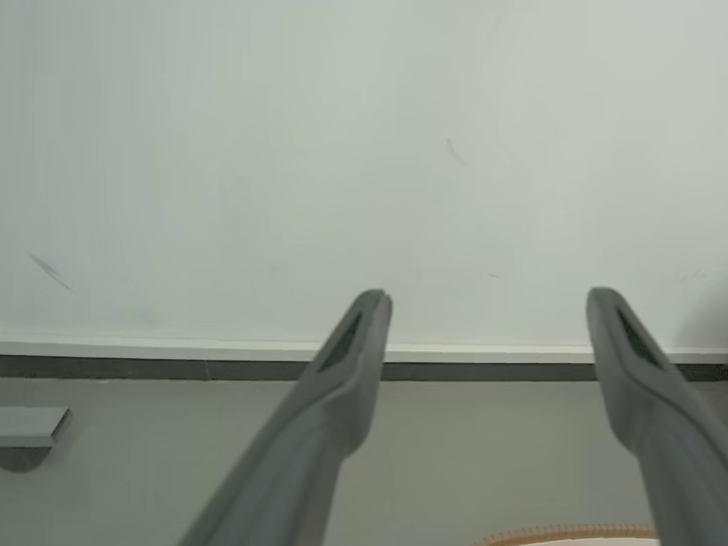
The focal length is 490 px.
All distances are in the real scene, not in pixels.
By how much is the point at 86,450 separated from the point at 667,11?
2.794 ft

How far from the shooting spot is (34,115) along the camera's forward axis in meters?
0.580

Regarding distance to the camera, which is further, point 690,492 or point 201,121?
point 201,121

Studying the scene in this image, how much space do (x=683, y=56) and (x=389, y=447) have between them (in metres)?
0.606

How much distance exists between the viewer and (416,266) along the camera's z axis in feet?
2.158

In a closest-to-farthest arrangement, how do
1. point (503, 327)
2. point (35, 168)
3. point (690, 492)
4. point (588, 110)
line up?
1. point (690, 492)
2. point (588, 110)
3. point (35, 168)
4. point (503, 327)

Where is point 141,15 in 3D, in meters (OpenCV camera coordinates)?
(-0.211, -0.248, 0.516)

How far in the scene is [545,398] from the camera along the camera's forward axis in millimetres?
736

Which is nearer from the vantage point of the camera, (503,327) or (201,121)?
(201,121)

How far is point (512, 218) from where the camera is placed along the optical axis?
1.996ft

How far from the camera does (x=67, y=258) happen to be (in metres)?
0.678

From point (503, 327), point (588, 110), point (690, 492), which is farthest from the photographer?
point (503, 327)

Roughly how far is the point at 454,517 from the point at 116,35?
63.3 cm

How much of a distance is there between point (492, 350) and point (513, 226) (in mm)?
211

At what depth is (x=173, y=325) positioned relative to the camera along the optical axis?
73.2 centimetres

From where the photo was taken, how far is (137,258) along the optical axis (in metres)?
0.673

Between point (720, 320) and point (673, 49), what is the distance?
1.479ft

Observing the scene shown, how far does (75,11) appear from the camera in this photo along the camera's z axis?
20.46 inches

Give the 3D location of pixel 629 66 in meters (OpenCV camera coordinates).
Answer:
(0.291, -0.232, 0.493)

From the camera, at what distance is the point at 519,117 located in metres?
0.537

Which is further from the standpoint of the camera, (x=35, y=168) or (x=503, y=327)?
(x=503, y=327)

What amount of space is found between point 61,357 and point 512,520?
63.7 centimetres

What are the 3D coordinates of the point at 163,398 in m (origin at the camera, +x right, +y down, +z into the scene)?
(-0.271, 0.174, 0.753)
